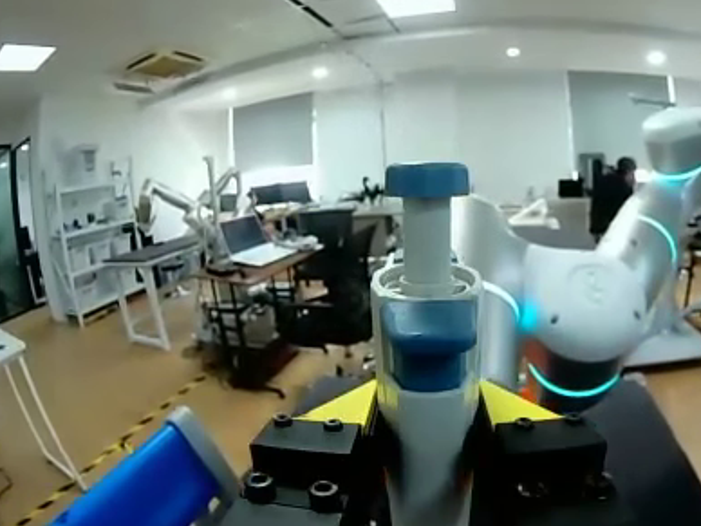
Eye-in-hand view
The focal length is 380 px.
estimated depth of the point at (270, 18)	2.81 metres
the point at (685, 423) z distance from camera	1.17 metres
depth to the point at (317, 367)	2.42 metres
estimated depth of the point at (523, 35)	3.01 metres
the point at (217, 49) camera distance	3.36 metres
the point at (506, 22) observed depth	2.91 metres
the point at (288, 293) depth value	2.77 metres
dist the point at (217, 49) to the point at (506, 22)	2.91 metres
